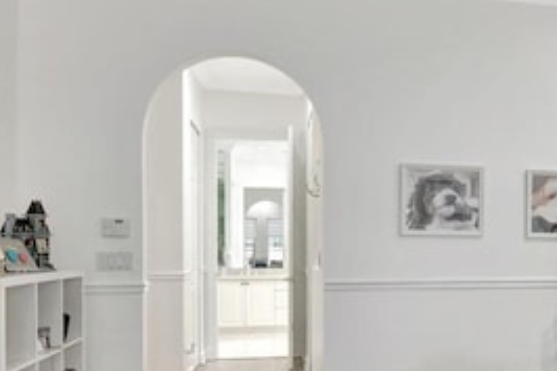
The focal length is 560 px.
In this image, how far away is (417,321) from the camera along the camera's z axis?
331 cm

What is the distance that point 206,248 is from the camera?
5.94 meters

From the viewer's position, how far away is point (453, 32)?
11.6 ft

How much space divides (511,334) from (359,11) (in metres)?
2.23

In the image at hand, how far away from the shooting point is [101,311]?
338 cm

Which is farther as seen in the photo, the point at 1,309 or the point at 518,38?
the point at 518,38

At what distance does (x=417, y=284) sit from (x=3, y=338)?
6.96 feet

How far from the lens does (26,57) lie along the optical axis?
352cm

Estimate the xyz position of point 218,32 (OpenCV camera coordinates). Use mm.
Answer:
(-287, -846, 3533)

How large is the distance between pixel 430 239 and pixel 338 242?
580mm

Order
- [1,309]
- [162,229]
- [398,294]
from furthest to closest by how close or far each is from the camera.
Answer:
[162,229]
[398,294]
[1,309]

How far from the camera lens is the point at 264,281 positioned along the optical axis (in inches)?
297

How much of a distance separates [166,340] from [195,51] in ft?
7.81

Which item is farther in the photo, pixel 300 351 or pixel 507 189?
pixel 300 351

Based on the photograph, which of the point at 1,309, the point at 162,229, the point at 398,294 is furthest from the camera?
the point at 162,229

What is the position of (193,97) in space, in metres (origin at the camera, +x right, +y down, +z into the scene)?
(-0.68, -0.75, 5.55)

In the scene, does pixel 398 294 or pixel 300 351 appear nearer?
pixel 398 294

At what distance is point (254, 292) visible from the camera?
24.8ft

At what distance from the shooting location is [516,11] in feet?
11.6

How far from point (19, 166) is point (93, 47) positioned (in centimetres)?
76

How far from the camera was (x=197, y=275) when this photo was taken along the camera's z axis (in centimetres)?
566

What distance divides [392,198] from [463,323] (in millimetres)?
917

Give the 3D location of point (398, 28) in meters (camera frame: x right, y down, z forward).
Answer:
(0.77, -0.95, 3.53)
